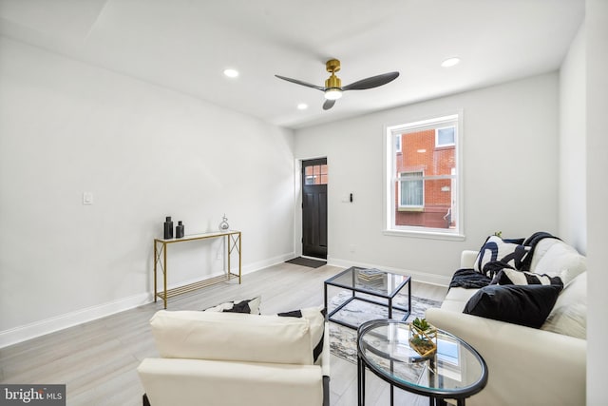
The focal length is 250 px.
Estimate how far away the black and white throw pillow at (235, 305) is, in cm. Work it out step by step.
Endpoints: (203, 310), (259, 310)
Physical size ≈ 25.8 cm
Size in pixels = 259 − 203 = 56 px
Distance = focal length × physical size / size in pixels = 250 × 25.8 / 56 = 115.2 cm
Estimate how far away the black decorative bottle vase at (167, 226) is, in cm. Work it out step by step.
Endpoints: (168, 216), (168, 239)
Physical size ≈ 28.8 cm
Size in pixels = 239 − 216 = 23 px
Distance = focal length × physical size / size in pixels = 250 × 28.8 / 23 = 313.0 cm
